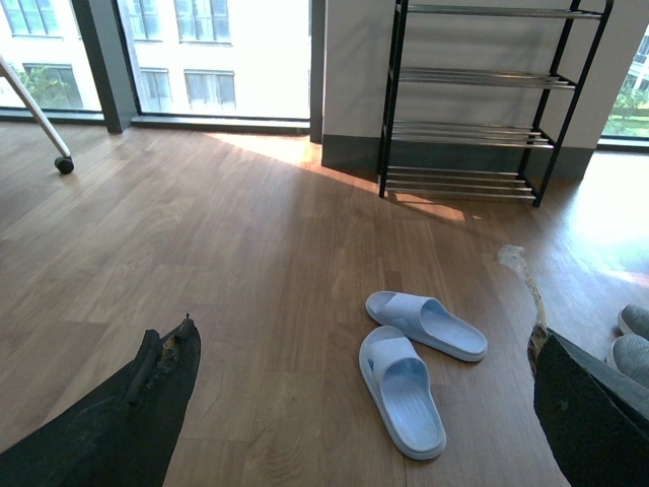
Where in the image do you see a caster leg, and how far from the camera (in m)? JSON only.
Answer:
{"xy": [64, 163], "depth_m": 1.416}

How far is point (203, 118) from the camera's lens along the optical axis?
181.0 centimetres

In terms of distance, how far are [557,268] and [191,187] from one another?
109.8cm

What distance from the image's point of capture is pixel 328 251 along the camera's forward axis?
101.6 centimetres

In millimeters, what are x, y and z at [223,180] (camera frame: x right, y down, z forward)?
(-343, -237, 1383)

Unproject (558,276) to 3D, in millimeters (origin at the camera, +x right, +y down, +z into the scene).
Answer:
(551, 64, 946)

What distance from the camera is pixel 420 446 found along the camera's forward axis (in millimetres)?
584

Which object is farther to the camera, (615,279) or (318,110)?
(318,110)

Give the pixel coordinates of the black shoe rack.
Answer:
[476,101]

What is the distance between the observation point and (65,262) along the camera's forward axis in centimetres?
97.9

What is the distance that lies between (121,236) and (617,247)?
1321mm

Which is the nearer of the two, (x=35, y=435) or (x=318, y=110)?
(x=35, y=435)

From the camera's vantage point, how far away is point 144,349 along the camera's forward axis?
8.2 cm

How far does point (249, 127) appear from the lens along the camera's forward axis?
176.1 centimetres

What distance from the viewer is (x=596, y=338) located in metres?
0.79

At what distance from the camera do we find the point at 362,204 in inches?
48.43

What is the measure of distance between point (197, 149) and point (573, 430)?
170.8 cm

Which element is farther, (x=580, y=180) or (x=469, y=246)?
(x=580, y=180)

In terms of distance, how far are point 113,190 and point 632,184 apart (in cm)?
176.4
